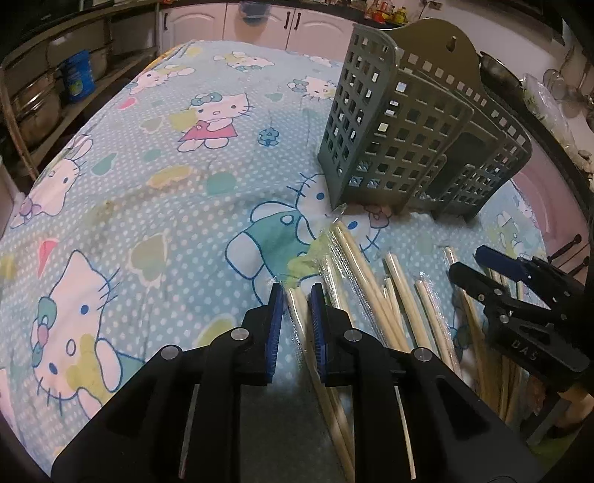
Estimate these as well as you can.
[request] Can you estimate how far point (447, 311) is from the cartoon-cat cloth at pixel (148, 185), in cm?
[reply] ~23.5 cm
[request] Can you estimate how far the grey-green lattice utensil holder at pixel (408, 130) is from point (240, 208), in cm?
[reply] ~11.4 cm
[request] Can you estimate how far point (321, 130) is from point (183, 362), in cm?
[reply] ~22.2 cm
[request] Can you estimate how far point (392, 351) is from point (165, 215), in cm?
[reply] ~14.2 cm
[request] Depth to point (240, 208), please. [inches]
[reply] ~5.6 in
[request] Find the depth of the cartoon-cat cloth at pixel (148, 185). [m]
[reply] ~0.136 m
